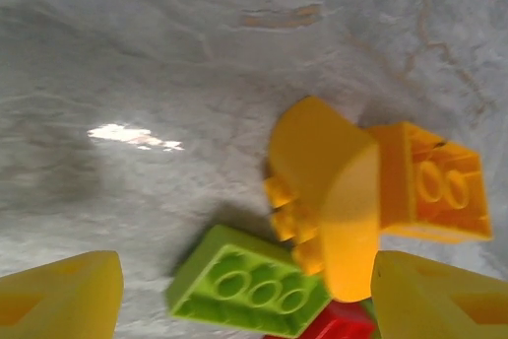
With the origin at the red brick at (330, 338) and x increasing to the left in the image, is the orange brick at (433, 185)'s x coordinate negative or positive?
negative
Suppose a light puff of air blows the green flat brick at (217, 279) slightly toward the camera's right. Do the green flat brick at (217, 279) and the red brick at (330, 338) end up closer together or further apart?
closer together
